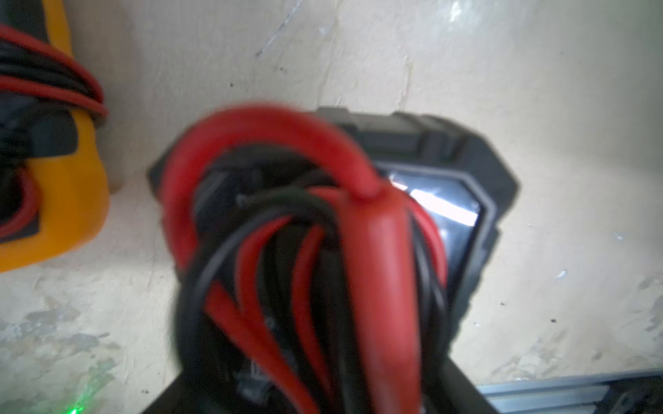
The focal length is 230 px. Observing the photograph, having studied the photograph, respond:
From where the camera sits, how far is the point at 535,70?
0.119m

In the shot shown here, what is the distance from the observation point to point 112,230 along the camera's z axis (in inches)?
4.21

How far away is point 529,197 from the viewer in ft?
0.478

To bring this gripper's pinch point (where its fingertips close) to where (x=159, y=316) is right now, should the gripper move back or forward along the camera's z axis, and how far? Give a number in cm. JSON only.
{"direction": "forward", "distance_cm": 3.1}

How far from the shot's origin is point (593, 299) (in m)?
0.194

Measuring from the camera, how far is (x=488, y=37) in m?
0.110

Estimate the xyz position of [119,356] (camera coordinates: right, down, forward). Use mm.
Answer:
(-113, 82, 130)

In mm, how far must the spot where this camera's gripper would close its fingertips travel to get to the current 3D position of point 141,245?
93

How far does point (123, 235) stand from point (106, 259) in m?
0.015

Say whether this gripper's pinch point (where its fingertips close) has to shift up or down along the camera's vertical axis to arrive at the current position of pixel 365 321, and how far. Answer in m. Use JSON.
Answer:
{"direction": "up", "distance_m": 0.030}

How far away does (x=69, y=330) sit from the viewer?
11.9 centimetres

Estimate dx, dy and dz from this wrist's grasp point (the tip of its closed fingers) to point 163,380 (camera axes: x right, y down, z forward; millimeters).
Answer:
(-95, 52, 45)

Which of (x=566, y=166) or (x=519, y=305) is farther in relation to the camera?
(x=519, y=305)

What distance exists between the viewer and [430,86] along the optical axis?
11.2 cm

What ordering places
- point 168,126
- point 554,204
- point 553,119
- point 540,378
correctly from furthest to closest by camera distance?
1. point 540,378
2. point 554,204
3. point 553,119
4. point 168,126

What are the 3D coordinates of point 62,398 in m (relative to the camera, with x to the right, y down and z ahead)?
(-0.147, 0.106, 0.132)

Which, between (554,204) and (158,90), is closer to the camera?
(158,90)

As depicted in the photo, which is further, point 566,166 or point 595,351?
point 595,351

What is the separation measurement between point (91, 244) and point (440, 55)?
0.182 meters

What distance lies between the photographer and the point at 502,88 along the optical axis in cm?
11.9

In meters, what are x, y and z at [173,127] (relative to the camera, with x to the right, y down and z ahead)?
(-0.062, -0.029, 0.098)

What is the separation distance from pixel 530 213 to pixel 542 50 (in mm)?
89

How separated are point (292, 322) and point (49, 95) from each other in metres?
0.090

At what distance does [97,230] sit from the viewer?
84 millimetres

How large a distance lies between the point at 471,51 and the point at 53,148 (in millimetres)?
166

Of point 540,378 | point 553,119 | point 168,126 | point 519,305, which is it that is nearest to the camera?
point 168,126

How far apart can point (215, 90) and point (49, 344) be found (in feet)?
0.494
